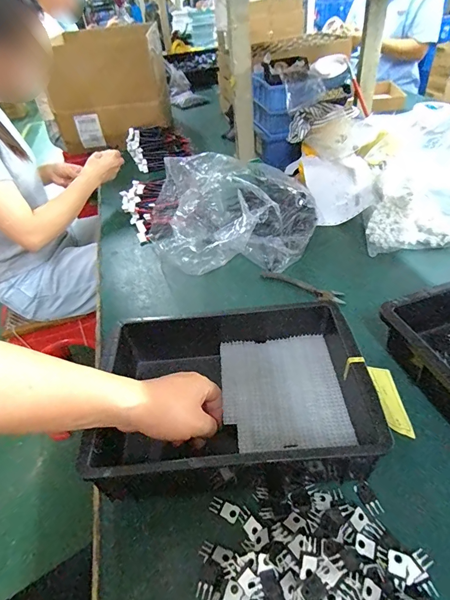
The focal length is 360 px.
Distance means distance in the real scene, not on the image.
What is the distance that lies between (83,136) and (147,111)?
0.743 feet

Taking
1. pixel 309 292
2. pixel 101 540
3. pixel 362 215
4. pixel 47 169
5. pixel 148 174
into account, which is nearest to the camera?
pixel 101 540

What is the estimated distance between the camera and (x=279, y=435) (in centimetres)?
39.3

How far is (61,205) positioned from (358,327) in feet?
2.12

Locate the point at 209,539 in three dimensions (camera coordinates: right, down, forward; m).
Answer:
(-0.015, 0.234, 0.349)

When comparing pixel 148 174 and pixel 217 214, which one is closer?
pixel 217 214

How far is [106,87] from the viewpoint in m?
1.09

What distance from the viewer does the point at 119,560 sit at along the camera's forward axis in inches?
13.74

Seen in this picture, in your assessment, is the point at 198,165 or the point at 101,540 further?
the point at 198,165

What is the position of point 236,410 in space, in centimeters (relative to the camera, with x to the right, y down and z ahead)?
(1.3, 12.8, 41.6)

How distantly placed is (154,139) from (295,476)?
100.5 cm

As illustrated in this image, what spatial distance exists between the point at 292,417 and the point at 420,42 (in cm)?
198.9

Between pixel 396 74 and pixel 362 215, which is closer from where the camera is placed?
pixel 362 215

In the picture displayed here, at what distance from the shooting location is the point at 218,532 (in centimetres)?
35.3

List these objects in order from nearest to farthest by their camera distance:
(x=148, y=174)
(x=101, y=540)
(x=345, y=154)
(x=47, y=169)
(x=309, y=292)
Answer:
(x=101, y=540) < (x=309, y=292) < (x=345, y=154) < (x=47, y=169) < (x=148, y=174)

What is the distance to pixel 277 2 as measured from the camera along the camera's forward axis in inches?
82.83

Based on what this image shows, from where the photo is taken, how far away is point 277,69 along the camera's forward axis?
2.997 ft

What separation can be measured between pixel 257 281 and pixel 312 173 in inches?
14.20

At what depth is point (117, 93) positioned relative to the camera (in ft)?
3.63

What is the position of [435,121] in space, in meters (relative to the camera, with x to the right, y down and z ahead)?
(0.562, -0.475, 0.954)

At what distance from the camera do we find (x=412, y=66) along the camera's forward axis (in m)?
1.74

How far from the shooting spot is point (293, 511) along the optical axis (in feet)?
1.13

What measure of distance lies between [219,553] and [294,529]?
74 mm
